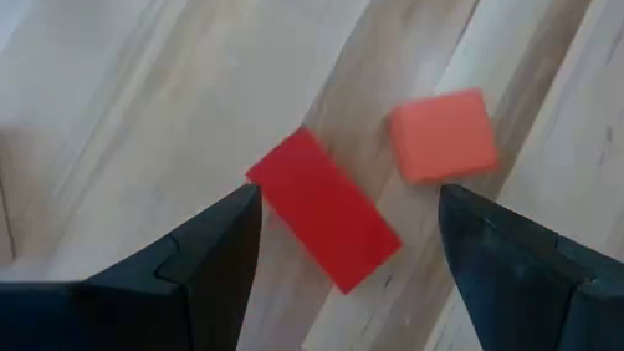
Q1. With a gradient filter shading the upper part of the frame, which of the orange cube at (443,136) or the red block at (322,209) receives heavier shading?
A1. The orange cube.

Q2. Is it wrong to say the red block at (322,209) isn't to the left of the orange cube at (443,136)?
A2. Yes.

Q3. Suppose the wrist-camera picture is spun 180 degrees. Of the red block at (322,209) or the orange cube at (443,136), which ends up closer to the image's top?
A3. The red block.

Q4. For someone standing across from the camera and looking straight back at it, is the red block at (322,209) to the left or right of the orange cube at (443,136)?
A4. Right.

